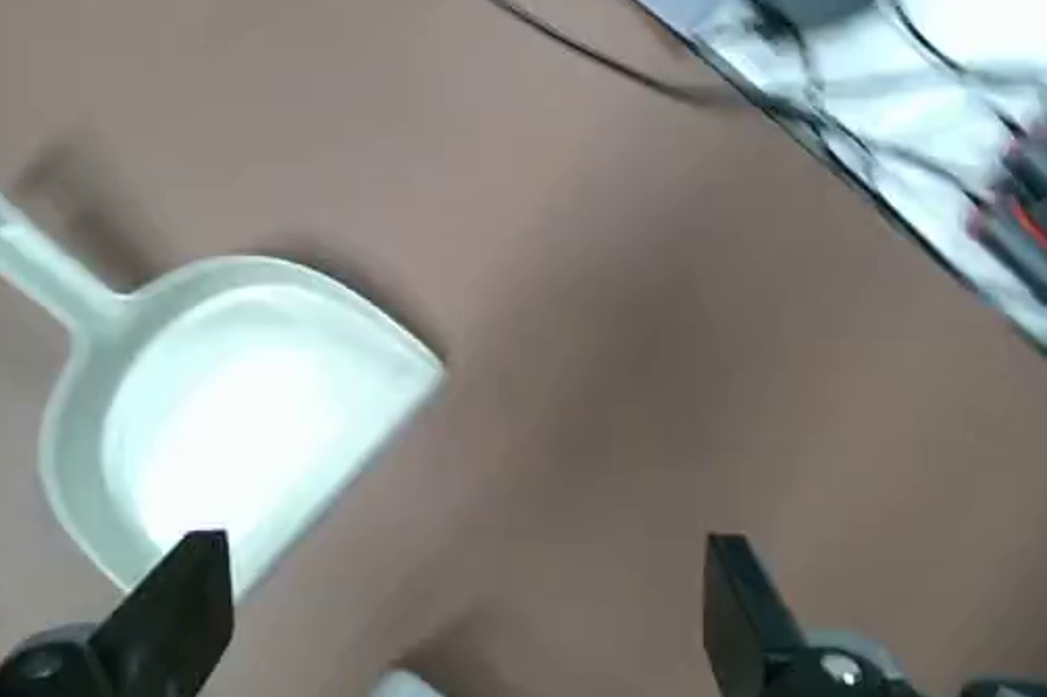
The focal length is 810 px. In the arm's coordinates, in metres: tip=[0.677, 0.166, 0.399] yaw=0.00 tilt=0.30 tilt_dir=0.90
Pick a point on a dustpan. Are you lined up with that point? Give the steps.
Dustpan: pixel (223, 421)
Spot straight below the gripper: (402, 419)
Gap right in the picture: about -0.117 m
Gap up in the picture: about -0.001 m
Picture right, in the arm's axes = (cos(yaw), sin(yaw)) = (cos(0.00), sin(0.00)) = (1.000, 0.000)
Picture up, in the arm's axes = (-sin(yaw), cos(yaw)) = (0.000, 1.000)
Move = gap right * picture right + gap up * picture up = -0.117 * (1.000, 0.000) + (-0.001) * (0.000, 1.000) = (-0.117, -0.001) m
Goal = tip + move = (0.677, 0.166) + (-0.117, -0.001) = (0.560, 0.165) m
Length of the move = sqrt((-0.117)^2 + (-0.001)^2) = 0.117 m
Lined up (within 0.02 m)? 0.117 >= 0.02, so no
